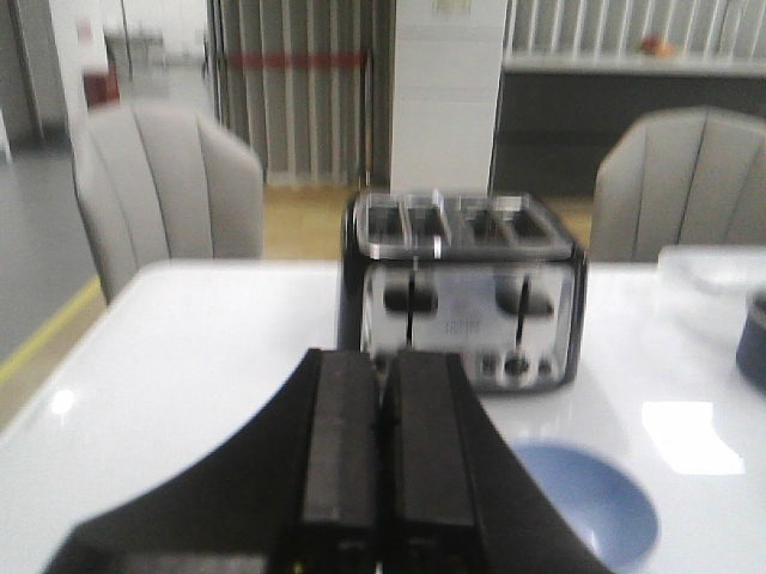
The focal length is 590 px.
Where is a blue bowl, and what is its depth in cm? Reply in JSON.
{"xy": [613, 517], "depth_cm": 46.6}
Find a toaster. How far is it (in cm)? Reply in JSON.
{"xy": [474, 278], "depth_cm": 58.2}
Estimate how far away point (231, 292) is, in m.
0.878
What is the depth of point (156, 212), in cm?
160.2
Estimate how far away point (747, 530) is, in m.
0.486
